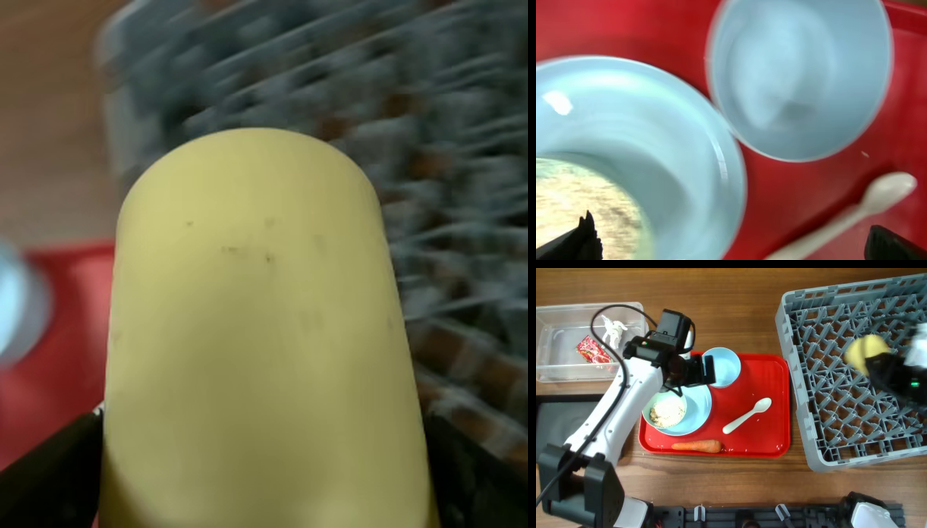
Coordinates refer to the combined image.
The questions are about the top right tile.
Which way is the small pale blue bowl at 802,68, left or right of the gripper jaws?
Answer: Hmm, right.
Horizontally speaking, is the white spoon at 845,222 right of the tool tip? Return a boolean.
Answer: True
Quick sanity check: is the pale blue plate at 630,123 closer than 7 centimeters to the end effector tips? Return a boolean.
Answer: False
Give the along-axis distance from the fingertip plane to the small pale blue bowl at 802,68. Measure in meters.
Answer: Something like 0.148 meters.
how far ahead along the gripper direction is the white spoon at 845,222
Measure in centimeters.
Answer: Looks like 12.7 centimeters.
